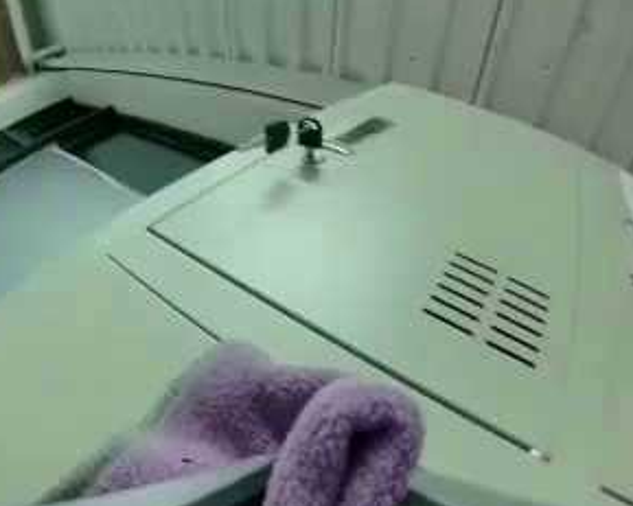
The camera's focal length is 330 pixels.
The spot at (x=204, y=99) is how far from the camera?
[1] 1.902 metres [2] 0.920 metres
1
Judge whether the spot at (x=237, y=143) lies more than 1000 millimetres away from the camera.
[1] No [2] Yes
2
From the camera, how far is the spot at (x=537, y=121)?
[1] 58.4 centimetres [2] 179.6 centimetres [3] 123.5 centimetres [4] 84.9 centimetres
3
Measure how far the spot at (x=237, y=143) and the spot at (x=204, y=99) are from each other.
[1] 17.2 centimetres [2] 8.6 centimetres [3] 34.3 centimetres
3
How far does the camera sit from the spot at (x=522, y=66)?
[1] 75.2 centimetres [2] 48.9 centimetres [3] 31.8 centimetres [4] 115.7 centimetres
4
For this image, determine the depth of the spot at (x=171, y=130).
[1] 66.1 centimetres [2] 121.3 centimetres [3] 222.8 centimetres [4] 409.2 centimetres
3
